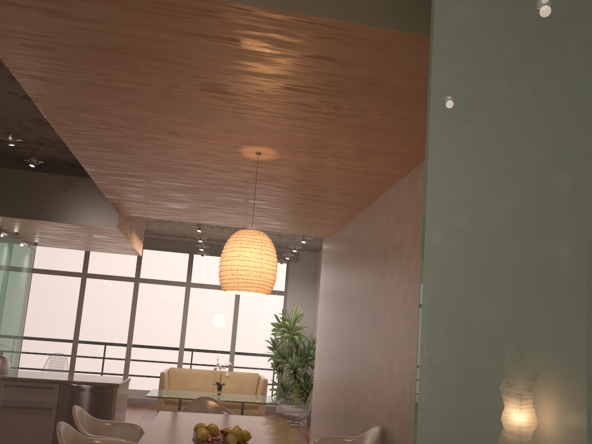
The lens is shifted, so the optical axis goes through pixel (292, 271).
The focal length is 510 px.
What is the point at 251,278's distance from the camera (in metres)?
3.41

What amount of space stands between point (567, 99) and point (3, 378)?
5.40m

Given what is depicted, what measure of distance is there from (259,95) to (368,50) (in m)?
0.73

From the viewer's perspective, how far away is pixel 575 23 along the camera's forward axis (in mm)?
1056

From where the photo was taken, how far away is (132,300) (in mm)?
10226

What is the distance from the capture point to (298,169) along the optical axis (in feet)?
13.1

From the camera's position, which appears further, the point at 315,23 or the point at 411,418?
the point at 411,418

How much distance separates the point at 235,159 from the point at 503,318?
3.21 m

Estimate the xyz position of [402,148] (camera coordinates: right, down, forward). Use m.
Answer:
(0.74, -0.83, 3.44)

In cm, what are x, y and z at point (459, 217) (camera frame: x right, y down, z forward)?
(32, -10, 96)

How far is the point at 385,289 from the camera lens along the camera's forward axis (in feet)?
13.7

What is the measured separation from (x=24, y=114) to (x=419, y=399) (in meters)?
5.12

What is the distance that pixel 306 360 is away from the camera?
9.86 meters

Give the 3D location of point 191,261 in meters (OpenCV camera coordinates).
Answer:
(-2.08, -0.21, 10.50)

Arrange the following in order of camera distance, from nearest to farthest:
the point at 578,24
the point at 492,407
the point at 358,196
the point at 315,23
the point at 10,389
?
the point at 492,407
the point at 578,24
the point at 315,23
the point at 358,196
the point at 10,389

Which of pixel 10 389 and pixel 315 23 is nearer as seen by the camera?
pixel 315 23

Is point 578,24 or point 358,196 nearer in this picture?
point 578,24

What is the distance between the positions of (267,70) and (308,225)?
3.35m

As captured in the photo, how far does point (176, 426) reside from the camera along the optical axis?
3511mm

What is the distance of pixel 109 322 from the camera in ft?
33.2

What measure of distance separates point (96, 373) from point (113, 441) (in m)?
7.12

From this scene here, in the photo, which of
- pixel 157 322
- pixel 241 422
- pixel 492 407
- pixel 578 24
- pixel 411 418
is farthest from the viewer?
pixel 157 322

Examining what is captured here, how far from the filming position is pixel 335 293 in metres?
5.92
